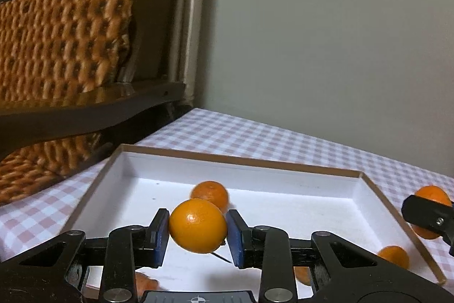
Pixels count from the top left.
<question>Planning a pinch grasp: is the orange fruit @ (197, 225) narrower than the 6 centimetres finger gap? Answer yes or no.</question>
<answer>Yes</answer>
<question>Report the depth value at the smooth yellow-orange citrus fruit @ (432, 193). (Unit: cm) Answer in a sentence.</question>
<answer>That's 13.6 centimetres.</answer>
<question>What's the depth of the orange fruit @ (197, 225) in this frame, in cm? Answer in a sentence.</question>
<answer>The depth is 13.4 centimetres.</answer>
